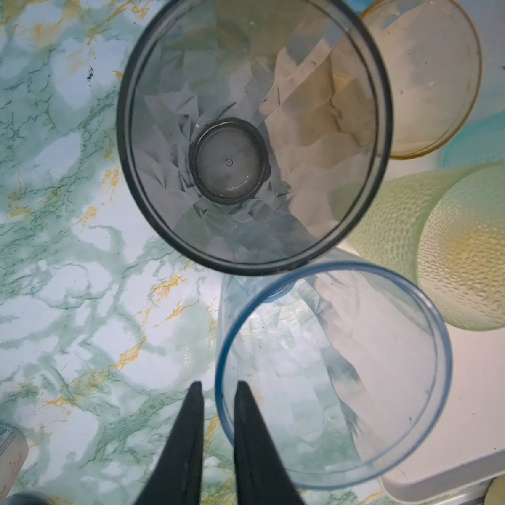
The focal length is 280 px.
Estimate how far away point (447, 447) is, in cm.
26.6
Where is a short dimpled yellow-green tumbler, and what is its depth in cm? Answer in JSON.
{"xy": [490, 244], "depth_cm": 13.3}
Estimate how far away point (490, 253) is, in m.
0.134
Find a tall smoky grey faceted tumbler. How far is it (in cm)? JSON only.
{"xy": [250, 131], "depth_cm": 21.2}
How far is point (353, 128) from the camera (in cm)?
9.8
